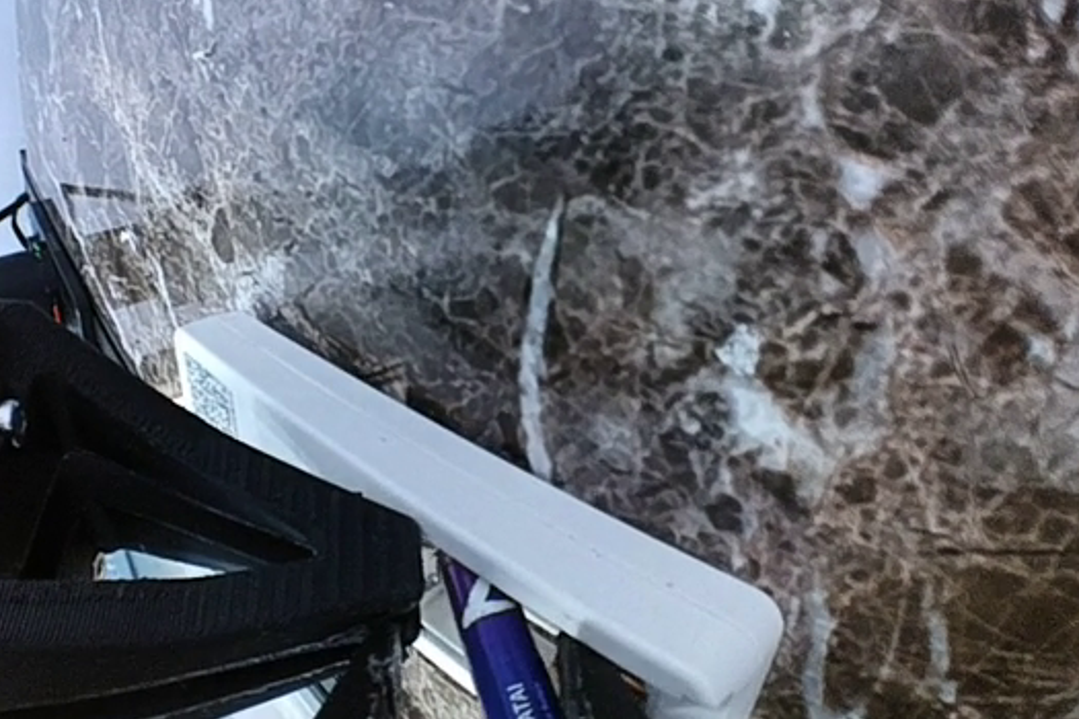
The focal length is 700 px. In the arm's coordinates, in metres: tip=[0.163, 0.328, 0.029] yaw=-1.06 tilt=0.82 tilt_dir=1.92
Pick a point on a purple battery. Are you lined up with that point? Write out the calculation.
Purple battery: at (512, 683)
Going straight down, the gripper lands at: (480, 650)
Error right in the image ≈ 0.010 m
Error up in the image ≈ 0.004 m
Image right, in the arm's axes = (cos(yaw), sin(yaw)) = (cos(-1.06), sin(-1.06)) = (0.489, -0.872)
Image up, in the arm's axes = (-sin(yaw), cos(yaw)) = (0.872, 0.489)
Move = error right · image right + error up · image up = 0.010 · (0.489, -0.872) + 0.004 · (0.872, 0.489) = (0.008, -0.007) m
New position = tip + move = (0.163, 0.328) + (0.008, -0.007) = (0.171, 0.321) m
Distance to move = √(0.008² + (-0.007)²) = 0.011 m
Lined up (within 0.02 m)? 0.011 < 0.02, so yes
